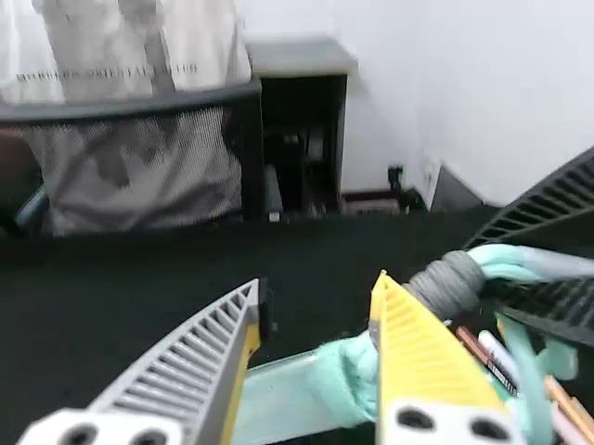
Which one is farther, camera-wise: the spot at pixel 284,266 or the spot at pixel 223,345?
The spot at pixel 284,266, by depth.

Which one is farther, camera-wise: the spot at pixel 362,52 or the spot at pixel 137,316?
The spot at pixel 362,52, by depth.

Which one is farther, camera-wise: the spot at pixel 470,68 or the spot at pixel 379,60?
The spot at pixel 379,60, by depth.

Please determine how far apart the spot at pixel 470,68 and the spot at pixel 379,60 are.
They're about 0.39 m apart.

Report the depth value at the spot at pixel 478,137.
Around 1.35 m.

Based on this photo, what's the distance between the spot at pixel 223,345 and the spot at pixel 478,137?
It comes to 1.42 m.

